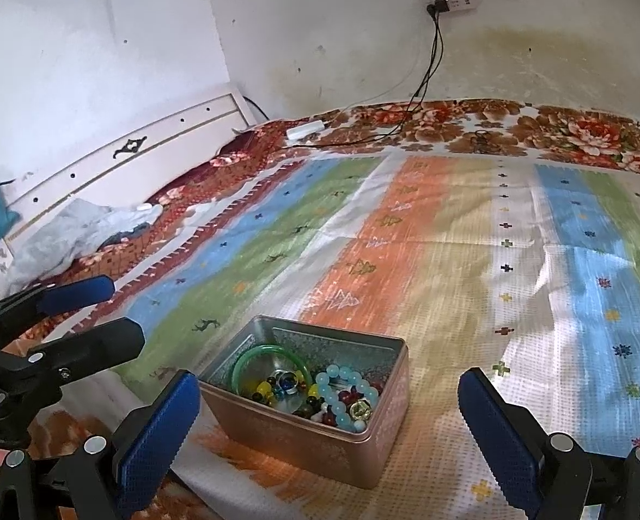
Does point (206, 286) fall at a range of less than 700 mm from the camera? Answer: Yep.
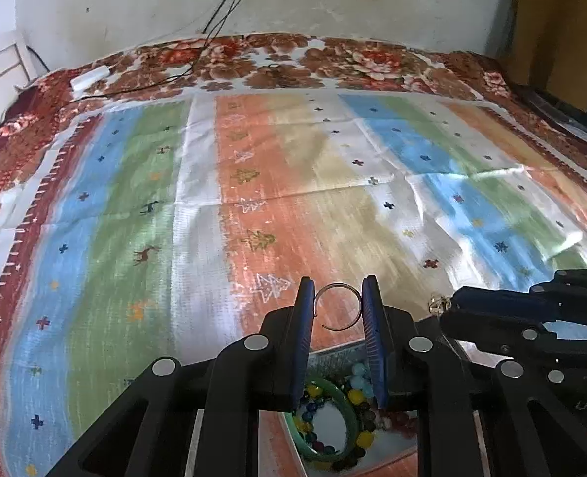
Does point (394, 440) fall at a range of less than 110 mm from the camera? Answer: Nope.
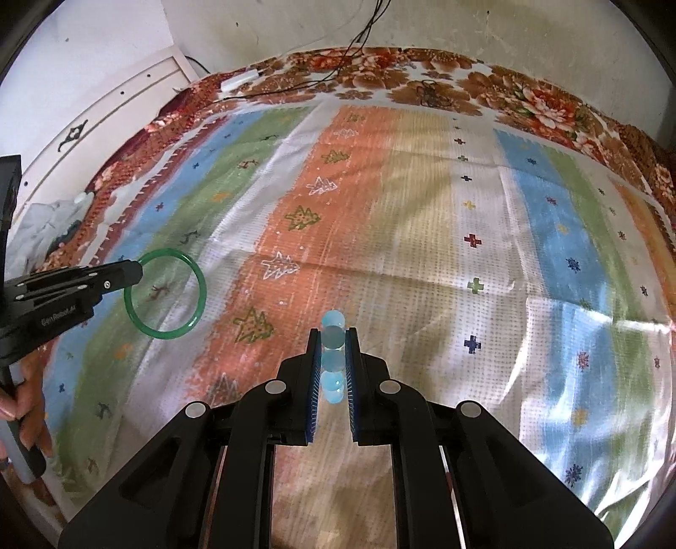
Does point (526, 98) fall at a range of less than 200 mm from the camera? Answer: Nope.
